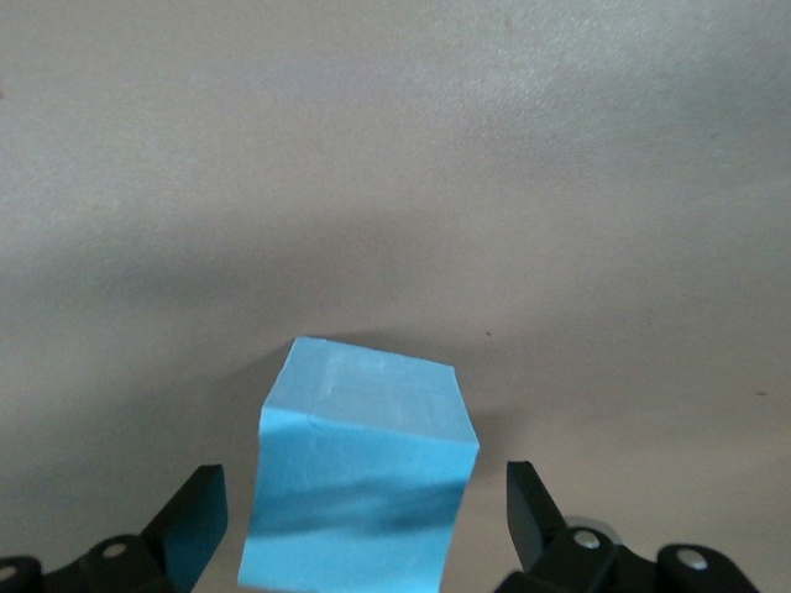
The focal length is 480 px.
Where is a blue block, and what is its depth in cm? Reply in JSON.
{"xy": [368, 444], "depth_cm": 12.3}
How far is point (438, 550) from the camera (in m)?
0.132
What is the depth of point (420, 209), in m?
0.171
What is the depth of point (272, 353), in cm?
18.2
